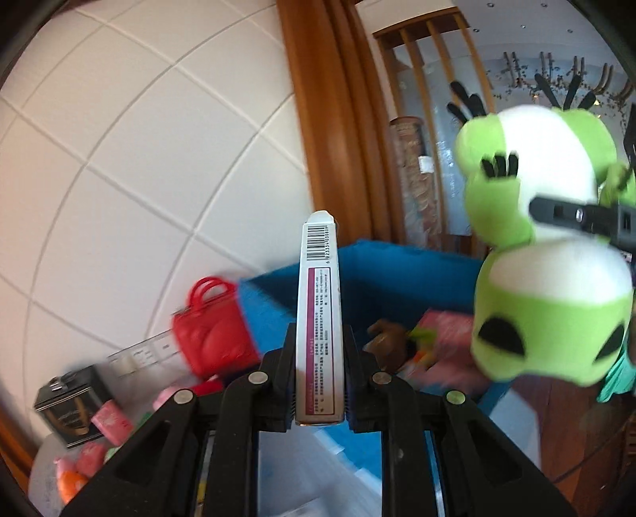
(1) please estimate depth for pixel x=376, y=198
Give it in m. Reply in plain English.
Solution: The depth of pixel x=376, y=198 is 0.964 meters.
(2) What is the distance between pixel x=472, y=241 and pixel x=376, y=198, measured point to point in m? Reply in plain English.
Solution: A string stretched from pixel x=472, y=241 to pixel x=376, y=198 would measure 0.801 meters.
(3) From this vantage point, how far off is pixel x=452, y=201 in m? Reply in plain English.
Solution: The distance from the camera to pixel x=452, y=201 is 1.352 meters.
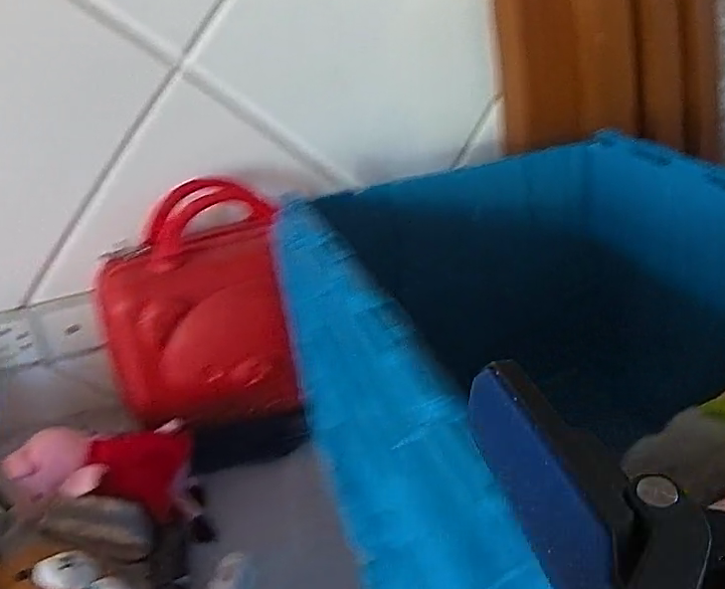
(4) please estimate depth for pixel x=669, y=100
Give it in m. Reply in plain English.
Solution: The depth of pixel x=669, y=100 is 0.875 meters.
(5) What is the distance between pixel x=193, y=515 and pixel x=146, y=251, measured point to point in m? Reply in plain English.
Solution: A string stretched from pixel x=193, y=515 to pixel x=146, y=251 would measure 0.295 meters.
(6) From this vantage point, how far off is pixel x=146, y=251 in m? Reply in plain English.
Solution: The distance from the camera to pixel x=146, y=251 is 0.651 meters.
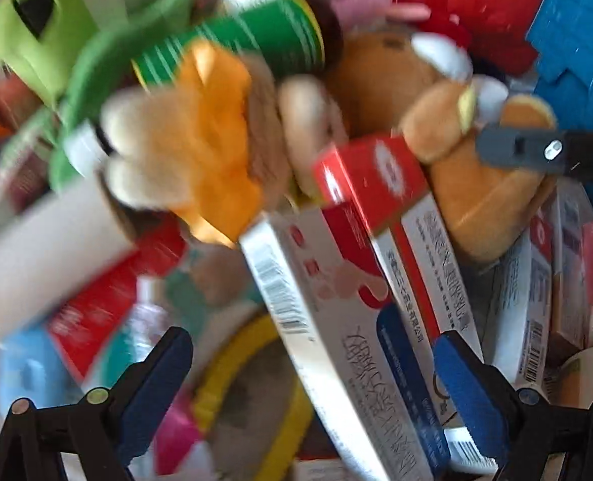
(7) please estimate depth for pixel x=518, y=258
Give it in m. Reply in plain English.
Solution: The depth of pixel x=518, y=258 is 0.159 meters.
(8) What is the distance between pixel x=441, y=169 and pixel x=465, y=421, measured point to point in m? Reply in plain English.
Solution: A string stretched from pixel x=441, y=169 to pixel x=465, y=421 would measure 0.105 meters.
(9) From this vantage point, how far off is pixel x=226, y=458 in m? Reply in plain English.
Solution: The distance from the camera to pixel x=226, y=458 is 0.114 meters.
